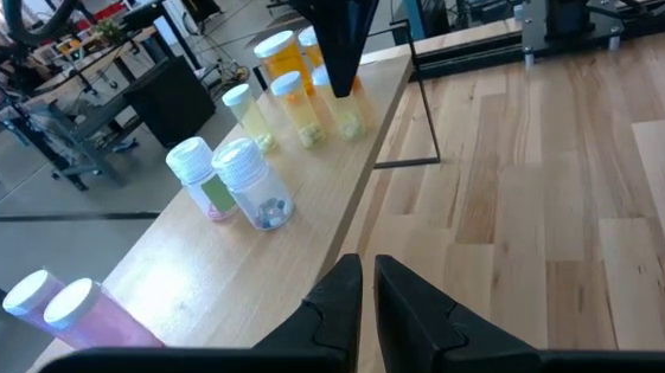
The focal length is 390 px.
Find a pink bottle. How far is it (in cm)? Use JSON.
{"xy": [31, 294], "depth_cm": 20.8}
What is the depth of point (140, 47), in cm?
334.6
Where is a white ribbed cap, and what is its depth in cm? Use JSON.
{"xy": [286, 83], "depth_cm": 30.5}
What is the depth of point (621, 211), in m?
0.34
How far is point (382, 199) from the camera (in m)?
0.48
